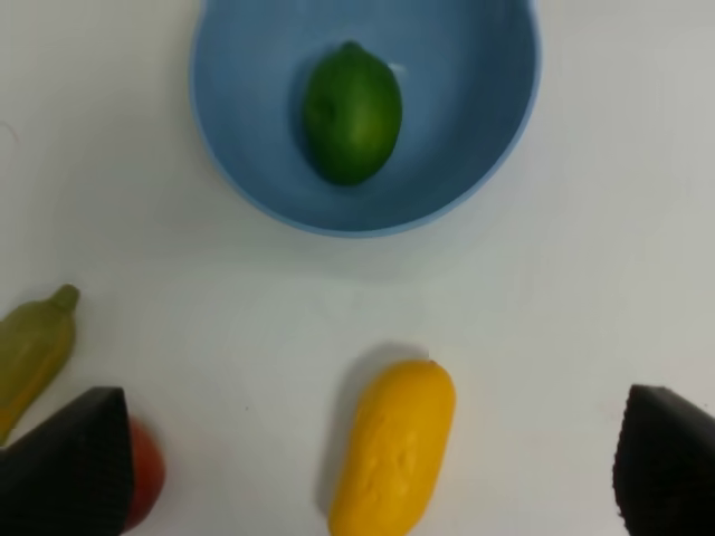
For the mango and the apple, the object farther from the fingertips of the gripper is the apple.
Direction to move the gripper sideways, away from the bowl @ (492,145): left.
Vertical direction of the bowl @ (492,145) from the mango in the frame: up
